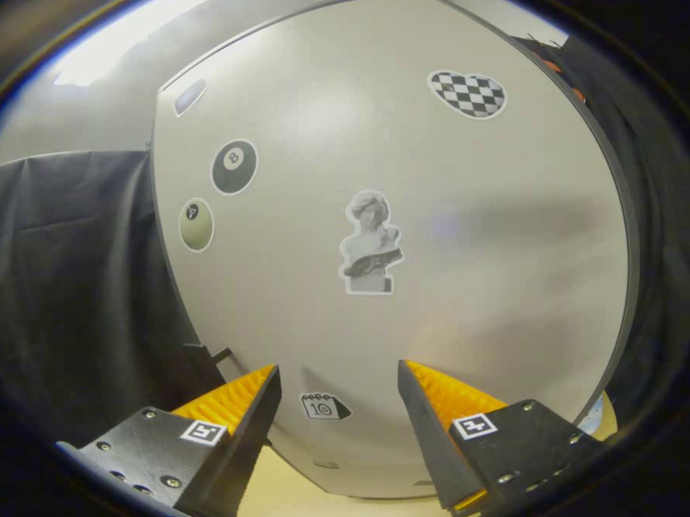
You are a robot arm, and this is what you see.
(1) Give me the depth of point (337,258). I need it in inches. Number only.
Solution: 5.2
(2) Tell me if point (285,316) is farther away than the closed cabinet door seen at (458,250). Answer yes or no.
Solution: Yes.
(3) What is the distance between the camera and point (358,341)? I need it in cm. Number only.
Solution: 13.7
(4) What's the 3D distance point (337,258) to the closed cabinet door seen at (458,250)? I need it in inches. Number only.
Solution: 2.4
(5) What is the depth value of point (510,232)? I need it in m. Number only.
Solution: 0.095
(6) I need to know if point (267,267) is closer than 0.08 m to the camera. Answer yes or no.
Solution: No.
